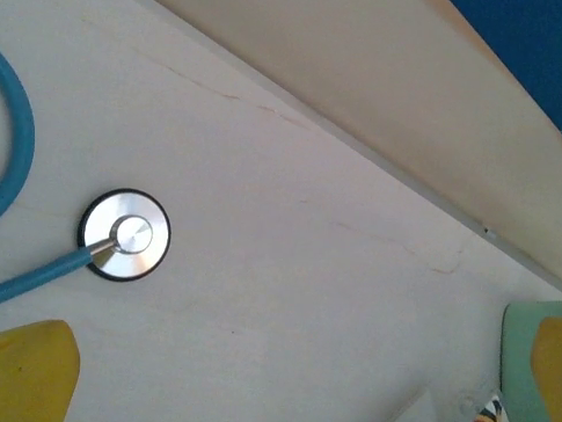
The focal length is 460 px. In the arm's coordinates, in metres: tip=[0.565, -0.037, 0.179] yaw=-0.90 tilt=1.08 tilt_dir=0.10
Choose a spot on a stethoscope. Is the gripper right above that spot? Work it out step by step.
Stethoscope: pixel (123, 238)
Where the gripper would land: (50, 353)
Offset right in the image ≈ 0.022 m
Offset up in the image ≈ 0.053 m
Image right, in the arm's axes = (cos(yaw), sin(yaw)) = (cos(-0.90), sin(-0.90)) = (0.622, -0.783)
Image up, in the arm's axes = (-sin(yaw), cos(yaw)) = (0.783, 0.622)
Move = offset right · image right + offset up · image up = 0.022 · (0.622, -0.783) + 0.053 · (0.783, 0.622) = (0.055, 0.016) m
New position = tip + move = (0.565, -0.037) + (0.055, 0.016) = (0.620, -0.021) m
Distance to move = √(0.055² + 0.016²) = 0.057 m
Lined up (within 0.02 m)? 0.057 ≥ 0.02, so no
